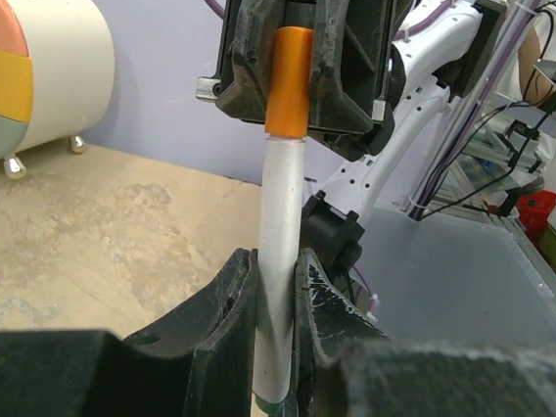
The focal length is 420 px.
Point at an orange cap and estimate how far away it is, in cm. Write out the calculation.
Pixel: (286, 117)
Opposite edges: (285, 136), (295, 26)
Size in the image = √((295 − 285)² + (136 − 26)²) = 110 px
Physical size ≈ 2.9 cm
Depth = focal length × physical size / size in the image = 420 × 2.9 / 110 = 11.1 cm
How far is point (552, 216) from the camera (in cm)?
243.1
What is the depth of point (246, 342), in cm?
9.7
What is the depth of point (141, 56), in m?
0.699
